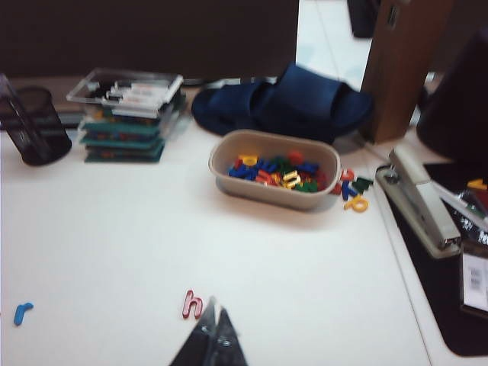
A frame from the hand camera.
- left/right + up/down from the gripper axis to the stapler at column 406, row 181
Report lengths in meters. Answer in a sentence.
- The in-plane displacement from the gripper axis to the stapler at column 406, row 181 amounts to 0.218 meters to the right and 0.167 meters down.
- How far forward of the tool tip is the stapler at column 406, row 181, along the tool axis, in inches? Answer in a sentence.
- The approach-axis offset between the TCP and the stapler at column 406, row 181 is 13.8 inches.
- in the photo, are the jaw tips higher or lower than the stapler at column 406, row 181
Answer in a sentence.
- The jaw tips are lower in the photo.
